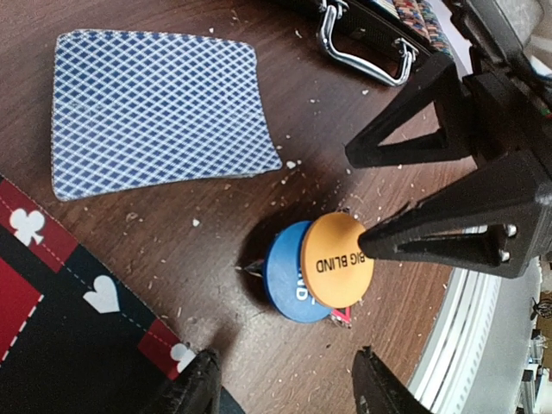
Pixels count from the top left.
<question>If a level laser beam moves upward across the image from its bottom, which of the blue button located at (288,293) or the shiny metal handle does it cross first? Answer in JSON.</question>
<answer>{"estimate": "the blue button"}</answer>
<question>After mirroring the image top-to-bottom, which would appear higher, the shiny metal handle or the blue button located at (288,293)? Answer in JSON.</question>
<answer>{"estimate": "the blue button"}</answer>
